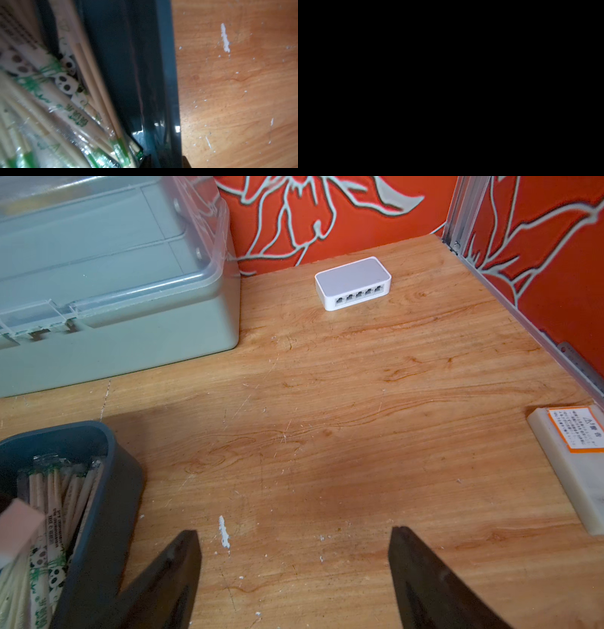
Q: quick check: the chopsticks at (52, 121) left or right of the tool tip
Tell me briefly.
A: The chopsticks at (52, 121)? left.
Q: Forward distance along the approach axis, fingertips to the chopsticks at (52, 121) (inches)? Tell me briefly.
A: 0.3 inches more.
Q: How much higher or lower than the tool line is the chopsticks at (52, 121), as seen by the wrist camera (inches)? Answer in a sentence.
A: The chopsticks at (52, 121) are 1.3 inches up.
